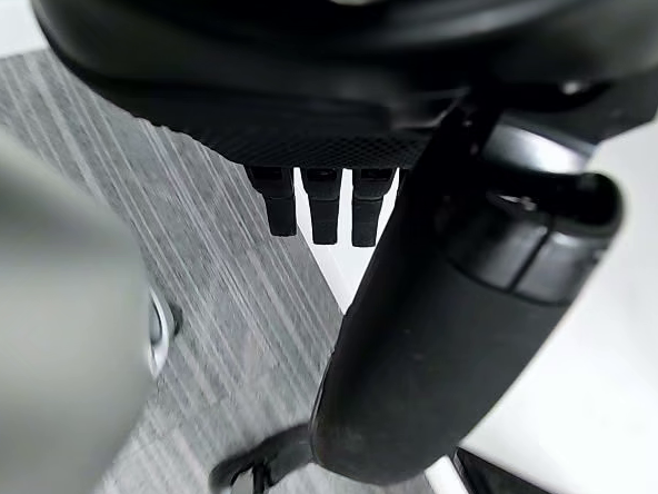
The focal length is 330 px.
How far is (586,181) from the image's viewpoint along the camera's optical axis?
49 mm

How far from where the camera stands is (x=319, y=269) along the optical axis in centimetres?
65.5

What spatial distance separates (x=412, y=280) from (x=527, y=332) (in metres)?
0.02

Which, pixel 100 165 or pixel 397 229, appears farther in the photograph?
pixel 100 165

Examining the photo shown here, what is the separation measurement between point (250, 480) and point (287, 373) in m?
0.18

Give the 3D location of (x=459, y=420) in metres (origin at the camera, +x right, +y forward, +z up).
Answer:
(0.025, 0.060, -0.033)

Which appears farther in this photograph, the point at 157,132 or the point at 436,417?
the point at 157,132

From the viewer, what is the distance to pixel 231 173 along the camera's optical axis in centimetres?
63.5

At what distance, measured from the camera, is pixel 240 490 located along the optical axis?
0.54 meters

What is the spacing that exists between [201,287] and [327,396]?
561 mm

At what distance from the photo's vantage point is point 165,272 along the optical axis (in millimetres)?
569

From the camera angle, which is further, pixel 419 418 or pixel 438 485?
pixel 438 485

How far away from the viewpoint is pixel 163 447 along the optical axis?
521mm

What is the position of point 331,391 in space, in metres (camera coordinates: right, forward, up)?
(0.001, 0.066, -0.029)

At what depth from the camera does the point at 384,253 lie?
0.06 metres

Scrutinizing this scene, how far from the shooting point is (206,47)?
1.77 inches

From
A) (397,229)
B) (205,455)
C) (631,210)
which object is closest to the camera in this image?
(397,229)

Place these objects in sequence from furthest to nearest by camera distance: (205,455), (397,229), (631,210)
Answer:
(205,455), (631,210), (397,229)

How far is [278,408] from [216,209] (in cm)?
37.6

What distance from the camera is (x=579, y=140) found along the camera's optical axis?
0.151 ft

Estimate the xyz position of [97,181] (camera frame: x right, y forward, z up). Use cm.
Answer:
(-38.0, 56.4, 10.6)

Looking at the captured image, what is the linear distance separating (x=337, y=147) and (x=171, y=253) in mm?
570

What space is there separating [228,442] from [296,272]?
12.37 inches
